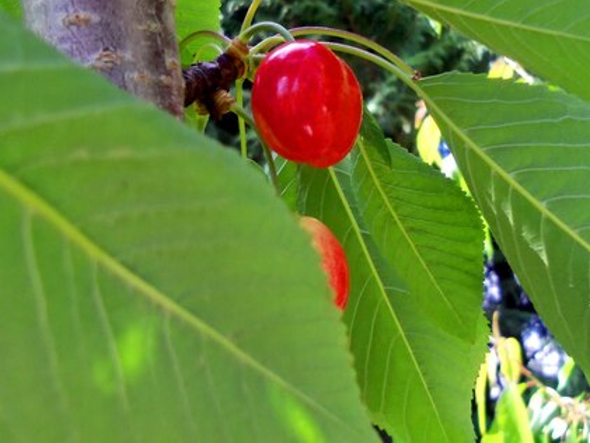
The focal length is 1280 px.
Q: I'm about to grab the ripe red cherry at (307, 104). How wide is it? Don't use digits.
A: two centimetres
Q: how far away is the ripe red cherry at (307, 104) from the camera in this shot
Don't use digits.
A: twenty-three centimetres
